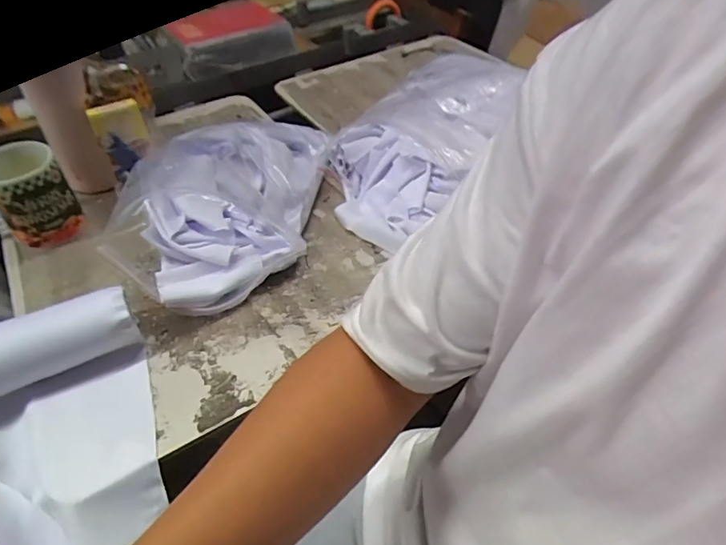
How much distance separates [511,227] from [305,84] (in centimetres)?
74.3

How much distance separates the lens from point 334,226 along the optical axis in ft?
1.921

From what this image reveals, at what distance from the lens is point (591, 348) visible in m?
0.216

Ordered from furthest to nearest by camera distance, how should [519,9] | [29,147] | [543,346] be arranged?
[519,9], [29,147], [543,346]

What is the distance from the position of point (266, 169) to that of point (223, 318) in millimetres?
177

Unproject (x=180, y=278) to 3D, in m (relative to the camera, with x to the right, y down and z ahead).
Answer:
(-0.188, 0.006, 0.481)

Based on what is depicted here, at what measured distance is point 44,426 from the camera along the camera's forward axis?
40.7 centimetres

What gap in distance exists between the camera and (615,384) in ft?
0.677

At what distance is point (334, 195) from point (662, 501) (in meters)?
0.492

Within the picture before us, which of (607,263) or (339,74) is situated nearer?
(607,263)

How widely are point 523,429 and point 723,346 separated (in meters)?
0.106

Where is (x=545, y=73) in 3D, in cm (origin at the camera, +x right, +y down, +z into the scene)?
(9.3, -10.2, 25.1)

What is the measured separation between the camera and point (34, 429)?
40.7 cm

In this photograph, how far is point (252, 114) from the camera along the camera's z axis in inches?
31.74

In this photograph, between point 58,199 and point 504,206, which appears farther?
point 58,199

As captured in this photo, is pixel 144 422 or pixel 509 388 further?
pixel 144 422

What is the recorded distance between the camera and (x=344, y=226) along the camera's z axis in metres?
0.580

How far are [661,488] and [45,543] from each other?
42.7cm

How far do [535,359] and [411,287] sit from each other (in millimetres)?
83

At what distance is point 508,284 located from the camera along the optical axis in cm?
26.1

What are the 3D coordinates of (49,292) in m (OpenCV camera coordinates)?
(-0.351, 0.022, 0.515)

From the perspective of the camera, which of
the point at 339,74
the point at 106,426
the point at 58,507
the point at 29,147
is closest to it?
the point at 58,507

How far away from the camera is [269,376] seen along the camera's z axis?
443 millimetres
